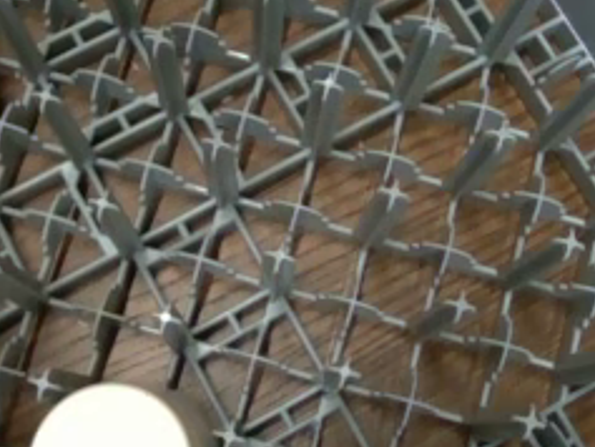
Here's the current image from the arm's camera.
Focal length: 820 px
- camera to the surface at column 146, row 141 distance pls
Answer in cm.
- 42 cm
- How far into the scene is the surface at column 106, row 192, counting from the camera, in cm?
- 41 cm
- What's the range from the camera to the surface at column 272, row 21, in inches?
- 16 in
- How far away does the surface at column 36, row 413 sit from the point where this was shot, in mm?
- 388 mm
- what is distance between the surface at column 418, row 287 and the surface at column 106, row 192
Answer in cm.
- 16 cm
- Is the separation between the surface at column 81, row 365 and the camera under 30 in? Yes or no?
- yes
